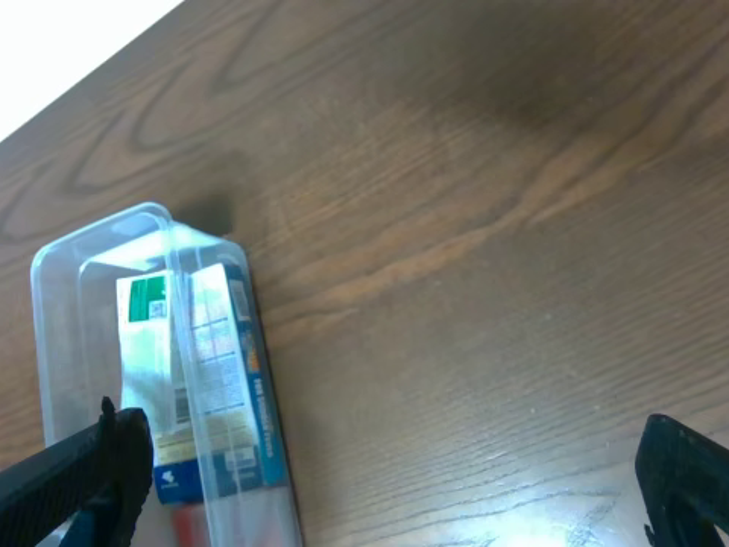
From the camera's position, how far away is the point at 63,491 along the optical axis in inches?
2.92

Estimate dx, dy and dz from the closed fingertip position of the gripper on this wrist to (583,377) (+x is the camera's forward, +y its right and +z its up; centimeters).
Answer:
(21.6, 13.7, -3.3)

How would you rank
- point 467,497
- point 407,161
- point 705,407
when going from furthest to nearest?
point 407,161 > point 467,497 > point 705,407

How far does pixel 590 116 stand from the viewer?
0.32 m

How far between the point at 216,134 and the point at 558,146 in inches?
11.48

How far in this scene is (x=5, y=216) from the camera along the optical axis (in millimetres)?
548

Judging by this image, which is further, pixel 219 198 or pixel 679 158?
pixel 219 198

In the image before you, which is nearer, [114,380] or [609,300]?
[609,300]

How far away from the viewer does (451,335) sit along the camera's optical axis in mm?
347

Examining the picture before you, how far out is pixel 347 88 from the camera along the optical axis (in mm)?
400

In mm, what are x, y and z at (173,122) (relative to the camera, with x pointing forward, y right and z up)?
(468, -177, 141)

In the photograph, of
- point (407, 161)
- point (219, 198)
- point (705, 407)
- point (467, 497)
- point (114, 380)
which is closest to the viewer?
point (705, 407)

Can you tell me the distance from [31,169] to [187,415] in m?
0.36

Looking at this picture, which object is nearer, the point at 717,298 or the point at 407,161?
the point at 717,298

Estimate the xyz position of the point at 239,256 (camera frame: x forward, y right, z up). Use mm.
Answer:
(415, -103, 15)

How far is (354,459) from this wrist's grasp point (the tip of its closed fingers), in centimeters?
29.2

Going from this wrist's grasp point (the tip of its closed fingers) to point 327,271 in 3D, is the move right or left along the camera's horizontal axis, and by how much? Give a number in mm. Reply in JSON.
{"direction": "left", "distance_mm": 34}

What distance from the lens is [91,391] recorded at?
37.9 cm

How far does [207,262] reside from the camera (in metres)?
0.39

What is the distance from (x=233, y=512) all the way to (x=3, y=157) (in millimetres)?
477

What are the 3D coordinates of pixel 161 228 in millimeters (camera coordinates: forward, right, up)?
(358, -143, 32)

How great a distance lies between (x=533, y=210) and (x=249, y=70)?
278mm

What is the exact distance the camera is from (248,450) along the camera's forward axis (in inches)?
14.31

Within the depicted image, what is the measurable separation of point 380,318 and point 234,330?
0.364 feet

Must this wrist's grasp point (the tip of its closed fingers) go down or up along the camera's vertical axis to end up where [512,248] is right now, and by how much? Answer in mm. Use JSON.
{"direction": "up", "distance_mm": 52}

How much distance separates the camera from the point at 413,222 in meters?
0.37

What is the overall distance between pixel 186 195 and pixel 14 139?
0.835 feet
